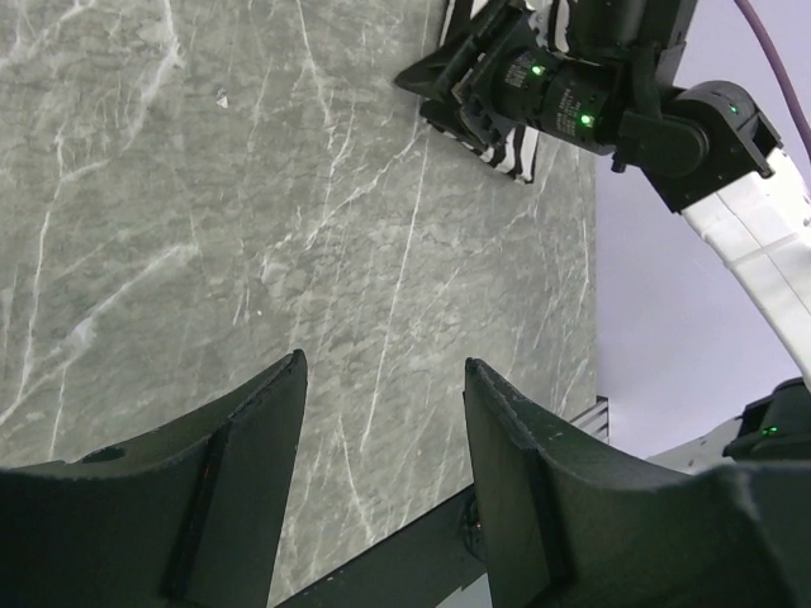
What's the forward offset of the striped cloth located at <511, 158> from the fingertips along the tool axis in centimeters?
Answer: ~37.7 centimetres
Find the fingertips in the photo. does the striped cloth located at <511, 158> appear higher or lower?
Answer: higher
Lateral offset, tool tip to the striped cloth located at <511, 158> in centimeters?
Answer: 11.5 centimetres to the right
